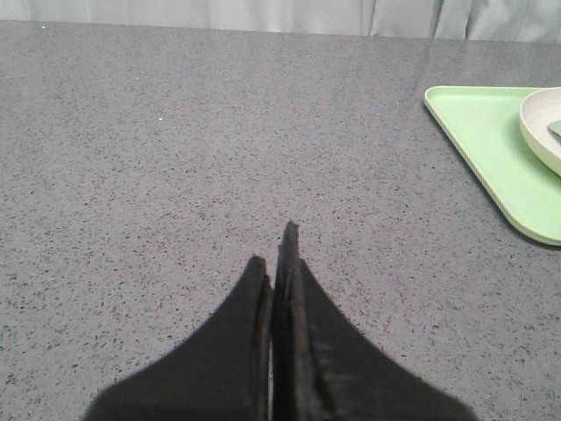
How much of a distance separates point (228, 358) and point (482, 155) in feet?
1.44

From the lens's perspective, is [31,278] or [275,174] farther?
[275,174]

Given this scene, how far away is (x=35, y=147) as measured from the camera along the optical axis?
40.8cm

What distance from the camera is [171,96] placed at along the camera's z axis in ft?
1.66

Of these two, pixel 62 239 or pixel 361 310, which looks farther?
pixel 62 239

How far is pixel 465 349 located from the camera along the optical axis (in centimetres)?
27.5

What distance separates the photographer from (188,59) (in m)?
0.59

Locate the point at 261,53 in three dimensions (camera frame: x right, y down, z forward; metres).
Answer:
(-0.028, -0.197, 0.621)

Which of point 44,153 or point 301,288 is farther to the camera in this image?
point 44,153

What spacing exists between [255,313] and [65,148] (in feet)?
1.26

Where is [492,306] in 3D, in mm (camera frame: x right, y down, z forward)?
(147, 81, 302)

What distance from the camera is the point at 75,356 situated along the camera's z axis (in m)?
0.25

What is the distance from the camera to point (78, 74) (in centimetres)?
52.8

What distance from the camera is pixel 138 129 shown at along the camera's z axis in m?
0.45

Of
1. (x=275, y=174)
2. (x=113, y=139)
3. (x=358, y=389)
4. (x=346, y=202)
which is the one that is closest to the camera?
(x=358, y=389)

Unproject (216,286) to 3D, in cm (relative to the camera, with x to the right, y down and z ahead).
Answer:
(-4.5, 6.6, 29.9)

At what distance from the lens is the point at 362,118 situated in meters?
0.49

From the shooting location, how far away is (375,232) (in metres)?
0.35

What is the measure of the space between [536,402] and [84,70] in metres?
0.56

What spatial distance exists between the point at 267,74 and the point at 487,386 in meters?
0.43

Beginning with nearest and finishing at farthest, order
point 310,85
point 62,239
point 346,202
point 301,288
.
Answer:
1. point 301,288
2. point 62,239
3. point 346,202
4. point 310,85

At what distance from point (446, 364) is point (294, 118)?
300 mm

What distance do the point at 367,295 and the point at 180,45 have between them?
47.5 cm
